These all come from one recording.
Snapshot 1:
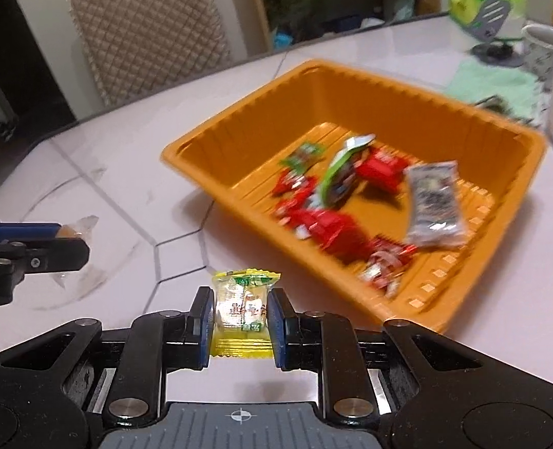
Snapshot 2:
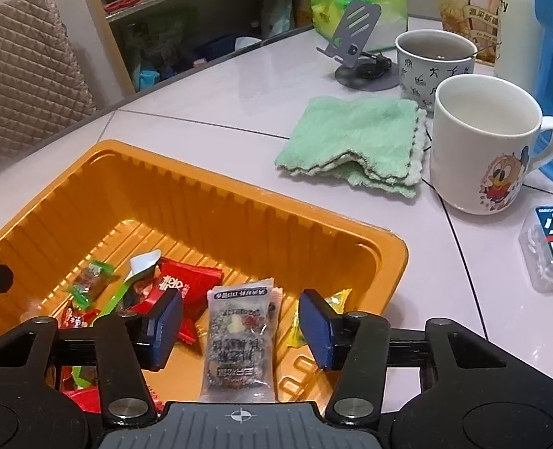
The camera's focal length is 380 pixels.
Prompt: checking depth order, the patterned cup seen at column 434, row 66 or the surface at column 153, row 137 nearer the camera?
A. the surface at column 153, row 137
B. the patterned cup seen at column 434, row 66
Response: B

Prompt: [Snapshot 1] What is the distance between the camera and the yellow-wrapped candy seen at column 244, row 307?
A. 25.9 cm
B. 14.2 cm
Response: B

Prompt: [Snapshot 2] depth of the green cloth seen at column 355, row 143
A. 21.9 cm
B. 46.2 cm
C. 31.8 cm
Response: C

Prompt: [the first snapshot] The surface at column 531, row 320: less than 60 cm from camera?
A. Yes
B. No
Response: A

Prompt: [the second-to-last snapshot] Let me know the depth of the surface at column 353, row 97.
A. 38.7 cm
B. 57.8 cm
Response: A

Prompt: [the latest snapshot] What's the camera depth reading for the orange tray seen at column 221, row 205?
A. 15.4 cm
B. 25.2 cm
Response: B

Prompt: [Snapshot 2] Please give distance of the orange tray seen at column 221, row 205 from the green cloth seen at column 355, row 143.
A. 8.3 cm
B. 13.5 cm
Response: B

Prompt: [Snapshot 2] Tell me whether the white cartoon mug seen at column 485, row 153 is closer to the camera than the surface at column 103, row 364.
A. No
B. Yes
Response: A

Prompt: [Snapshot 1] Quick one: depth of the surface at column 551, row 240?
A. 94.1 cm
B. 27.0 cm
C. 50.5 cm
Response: B

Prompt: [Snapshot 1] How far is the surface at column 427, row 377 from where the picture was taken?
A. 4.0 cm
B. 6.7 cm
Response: B

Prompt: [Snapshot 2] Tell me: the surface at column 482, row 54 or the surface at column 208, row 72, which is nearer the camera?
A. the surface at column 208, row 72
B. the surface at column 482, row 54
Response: B

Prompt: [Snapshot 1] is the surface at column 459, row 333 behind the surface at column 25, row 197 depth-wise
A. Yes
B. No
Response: B

